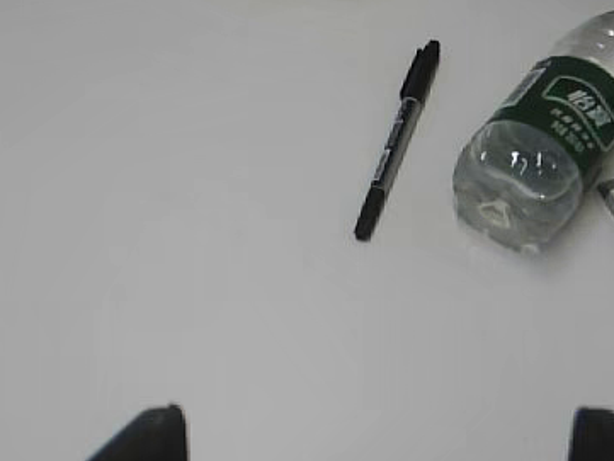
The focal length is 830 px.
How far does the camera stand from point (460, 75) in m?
0.47

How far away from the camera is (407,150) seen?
441 mm

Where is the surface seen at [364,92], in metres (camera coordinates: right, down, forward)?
(0.032, -0.077, 0.466)

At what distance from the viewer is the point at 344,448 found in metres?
0.35

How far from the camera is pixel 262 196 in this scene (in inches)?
16.78

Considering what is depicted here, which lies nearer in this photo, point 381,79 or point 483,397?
point 483,397

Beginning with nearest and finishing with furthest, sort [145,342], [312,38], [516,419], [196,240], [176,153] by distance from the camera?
[516,419] < [145,342] < [196,240] < [176,153] < [312,38]

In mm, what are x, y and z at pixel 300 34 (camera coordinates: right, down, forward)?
(-4, -115, 494)

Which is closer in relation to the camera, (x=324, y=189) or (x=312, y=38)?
(x=324, y=189)

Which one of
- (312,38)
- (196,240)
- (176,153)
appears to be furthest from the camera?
(312,38)

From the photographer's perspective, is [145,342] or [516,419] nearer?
[516,419]

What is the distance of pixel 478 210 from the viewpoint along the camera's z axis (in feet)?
1.31

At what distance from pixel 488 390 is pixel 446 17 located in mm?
242

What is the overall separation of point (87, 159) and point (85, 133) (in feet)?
0.06

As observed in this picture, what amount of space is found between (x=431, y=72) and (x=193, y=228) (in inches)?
6.32

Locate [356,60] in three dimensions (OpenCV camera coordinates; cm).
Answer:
(2.8, -9.8, 48.1)

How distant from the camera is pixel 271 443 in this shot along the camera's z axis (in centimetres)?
35.1

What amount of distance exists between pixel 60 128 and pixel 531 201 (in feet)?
0.82

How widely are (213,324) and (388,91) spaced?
17.0 cm

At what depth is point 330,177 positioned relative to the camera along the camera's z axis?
0.43 m

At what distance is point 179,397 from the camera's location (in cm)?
36.5

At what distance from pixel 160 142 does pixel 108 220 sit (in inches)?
2.15

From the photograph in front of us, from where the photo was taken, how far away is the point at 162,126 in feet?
1.49
